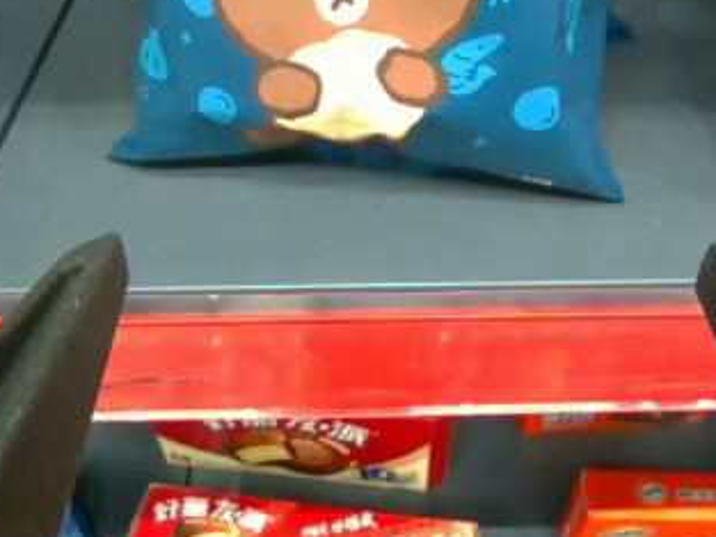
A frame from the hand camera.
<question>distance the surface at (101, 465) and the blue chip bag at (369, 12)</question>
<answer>Looks like 0.541 m.</answer>
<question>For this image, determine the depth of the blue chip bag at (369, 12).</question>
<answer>Around 0.247 m.</answer>
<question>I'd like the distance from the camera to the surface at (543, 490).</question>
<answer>Depth: 0.648 m.</answer>
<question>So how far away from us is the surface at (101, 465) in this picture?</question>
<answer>I'd estimate 0.662 m.</answer>
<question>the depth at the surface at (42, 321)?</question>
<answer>It's roughly 0.100 m from the lens.</answer>
